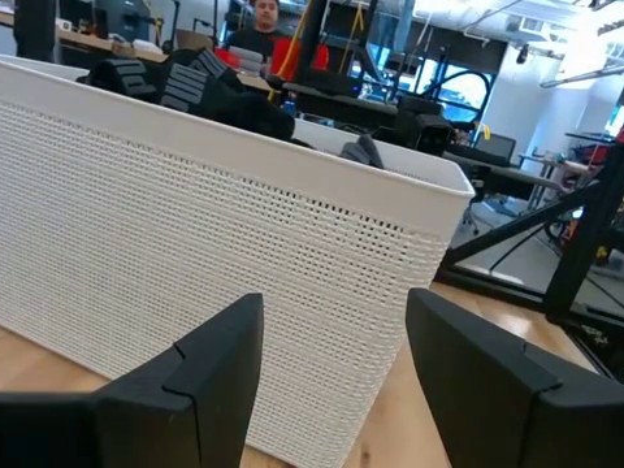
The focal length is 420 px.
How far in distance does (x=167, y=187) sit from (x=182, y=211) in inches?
0.65

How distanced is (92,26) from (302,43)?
2332mm

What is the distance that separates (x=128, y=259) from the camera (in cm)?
27.7

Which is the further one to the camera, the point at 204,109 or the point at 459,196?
the point at 204,109

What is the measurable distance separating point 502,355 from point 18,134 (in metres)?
0.316

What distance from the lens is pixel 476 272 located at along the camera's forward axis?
843mm

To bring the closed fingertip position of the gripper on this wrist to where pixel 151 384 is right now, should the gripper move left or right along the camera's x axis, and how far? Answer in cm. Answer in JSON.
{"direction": "left", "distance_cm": 3.0}

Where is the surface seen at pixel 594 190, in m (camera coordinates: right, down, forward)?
(0.470, -0.072, 0.707)

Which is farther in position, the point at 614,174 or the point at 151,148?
the point at 614,174

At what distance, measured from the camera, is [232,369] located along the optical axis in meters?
0.073

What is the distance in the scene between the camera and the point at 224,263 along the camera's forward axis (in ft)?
0.833

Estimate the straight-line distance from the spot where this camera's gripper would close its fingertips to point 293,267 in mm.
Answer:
132

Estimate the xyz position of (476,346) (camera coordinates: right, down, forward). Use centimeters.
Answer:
(2.9, 2.0, 7.4)

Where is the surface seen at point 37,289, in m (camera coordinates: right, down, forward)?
(-0.212, 0.043, 0.316)

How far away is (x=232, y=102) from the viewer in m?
0.318

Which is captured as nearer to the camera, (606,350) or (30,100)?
(30,100)

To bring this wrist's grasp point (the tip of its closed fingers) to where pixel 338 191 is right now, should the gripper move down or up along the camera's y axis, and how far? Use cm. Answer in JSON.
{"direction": "up", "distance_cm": 4.2}

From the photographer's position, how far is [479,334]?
7.9 centimetres

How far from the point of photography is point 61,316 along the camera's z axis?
1.040 ft

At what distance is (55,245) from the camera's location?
294mm

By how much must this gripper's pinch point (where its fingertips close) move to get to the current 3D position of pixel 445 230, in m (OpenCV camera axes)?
(0.058, -0.022, 0.098)

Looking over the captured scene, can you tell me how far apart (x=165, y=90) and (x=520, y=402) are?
317 millimetres

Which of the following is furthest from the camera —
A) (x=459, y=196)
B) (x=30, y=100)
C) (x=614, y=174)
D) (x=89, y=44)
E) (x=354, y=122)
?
(x=89, y=44)

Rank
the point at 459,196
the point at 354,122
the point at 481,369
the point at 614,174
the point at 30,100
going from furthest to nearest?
the point at 354,122, the point at 614,174, the point at 30,100, the point at 459,196, the point at 481,369

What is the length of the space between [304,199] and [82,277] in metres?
0.183

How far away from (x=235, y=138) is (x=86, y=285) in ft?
0.545

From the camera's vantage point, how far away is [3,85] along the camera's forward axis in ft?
0.870
